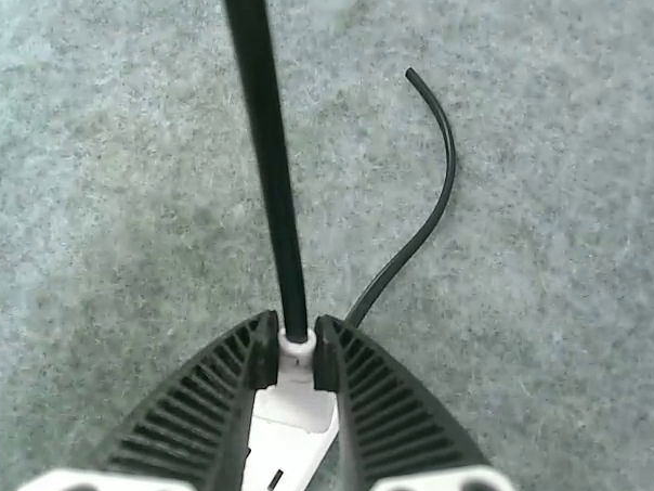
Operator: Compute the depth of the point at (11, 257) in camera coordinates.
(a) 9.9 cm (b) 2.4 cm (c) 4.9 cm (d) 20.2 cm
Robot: d
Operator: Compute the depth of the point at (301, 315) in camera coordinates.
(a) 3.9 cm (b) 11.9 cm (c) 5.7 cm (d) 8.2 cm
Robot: b
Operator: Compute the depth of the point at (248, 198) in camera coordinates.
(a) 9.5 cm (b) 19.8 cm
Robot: b
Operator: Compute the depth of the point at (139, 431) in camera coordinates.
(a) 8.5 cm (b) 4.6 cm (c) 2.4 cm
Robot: a
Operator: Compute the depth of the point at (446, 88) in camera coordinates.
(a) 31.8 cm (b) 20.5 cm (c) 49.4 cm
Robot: b
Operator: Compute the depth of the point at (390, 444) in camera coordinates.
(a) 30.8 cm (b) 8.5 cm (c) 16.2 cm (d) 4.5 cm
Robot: b
